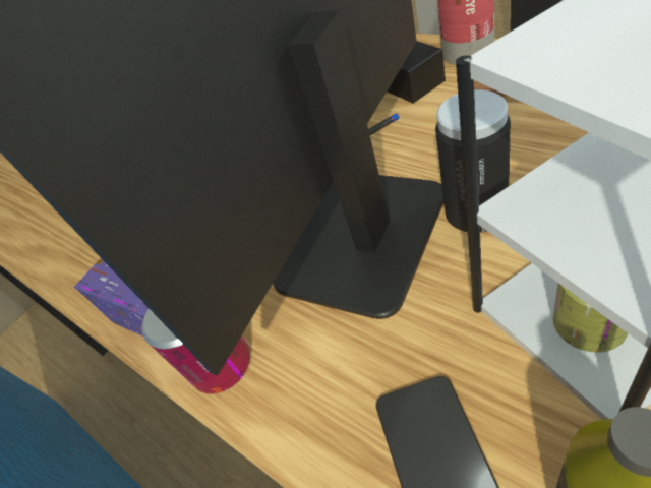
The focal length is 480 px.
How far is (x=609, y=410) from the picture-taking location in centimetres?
40.5

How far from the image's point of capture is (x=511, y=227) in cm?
38.3

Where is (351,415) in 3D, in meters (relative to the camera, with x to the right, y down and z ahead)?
(0.025, 0.168, 0.472)

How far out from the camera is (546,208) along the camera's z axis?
0.386 meters

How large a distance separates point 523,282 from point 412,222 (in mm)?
154

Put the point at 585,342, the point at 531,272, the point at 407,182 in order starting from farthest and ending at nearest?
the point at 407,182 → the point at 531,272 → the point at 585,342

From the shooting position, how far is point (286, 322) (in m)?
0.565

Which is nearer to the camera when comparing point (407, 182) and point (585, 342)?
point (585, 342)

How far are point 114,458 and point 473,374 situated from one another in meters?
1.289

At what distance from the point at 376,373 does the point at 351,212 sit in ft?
0.579

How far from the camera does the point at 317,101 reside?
43.7cm

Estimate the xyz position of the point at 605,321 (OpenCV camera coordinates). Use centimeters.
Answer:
(23.0, 6.4, 39.5)

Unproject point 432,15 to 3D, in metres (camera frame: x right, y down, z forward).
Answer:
(0.527, -1.120, 2.367)

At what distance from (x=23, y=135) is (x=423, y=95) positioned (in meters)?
0.662

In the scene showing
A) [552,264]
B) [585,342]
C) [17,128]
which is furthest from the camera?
[585,342]

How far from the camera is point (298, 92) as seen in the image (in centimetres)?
43.1

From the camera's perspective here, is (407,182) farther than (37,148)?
Yes

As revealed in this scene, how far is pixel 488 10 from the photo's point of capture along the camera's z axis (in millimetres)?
760

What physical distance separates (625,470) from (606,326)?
178mm

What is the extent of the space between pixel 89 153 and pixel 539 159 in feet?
1.815

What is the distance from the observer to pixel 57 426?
122.3 centimetres

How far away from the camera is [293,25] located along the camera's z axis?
0.408 metres

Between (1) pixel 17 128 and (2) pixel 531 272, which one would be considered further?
(2) pixel 531 272
